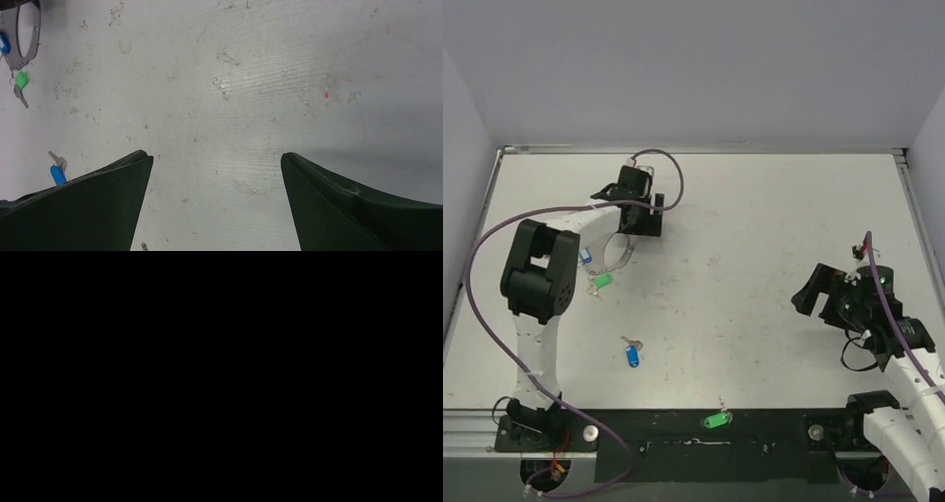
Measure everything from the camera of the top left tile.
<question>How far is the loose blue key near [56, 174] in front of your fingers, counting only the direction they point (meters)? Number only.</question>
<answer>0.109</answer>
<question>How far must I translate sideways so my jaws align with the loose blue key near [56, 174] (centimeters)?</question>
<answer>left: 28.8</answer>
